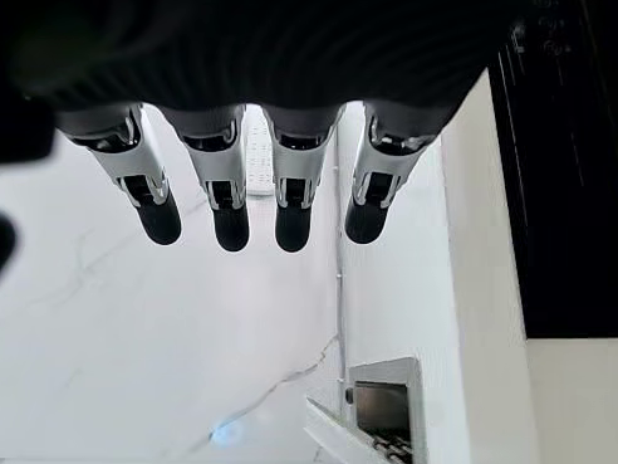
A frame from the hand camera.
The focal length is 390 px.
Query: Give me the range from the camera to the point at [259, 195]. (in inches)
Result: About 30.9in.
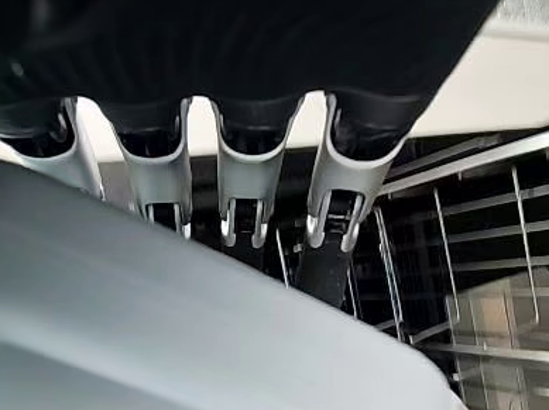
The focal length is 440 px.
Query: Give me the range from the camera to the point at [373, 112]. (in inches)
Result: About 3.5in.
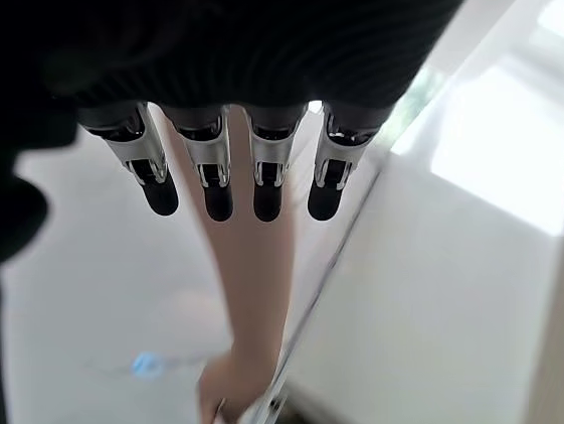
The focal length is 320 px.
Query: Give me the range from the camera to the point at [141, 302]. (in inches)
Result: About 22.6in.
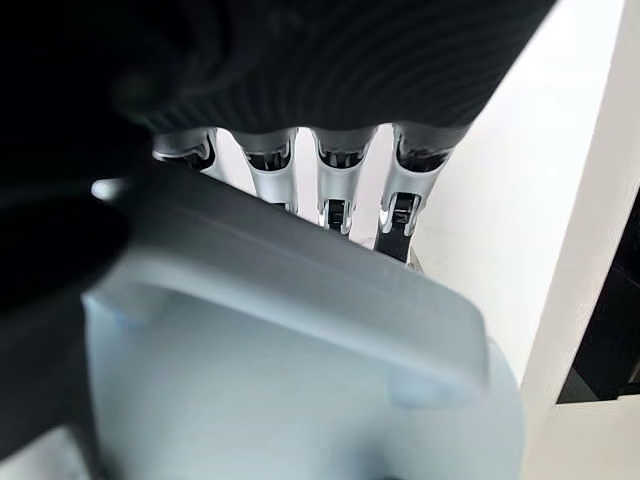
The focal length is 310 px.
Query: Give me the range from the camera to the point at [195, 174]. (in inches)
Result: About 2.6in.
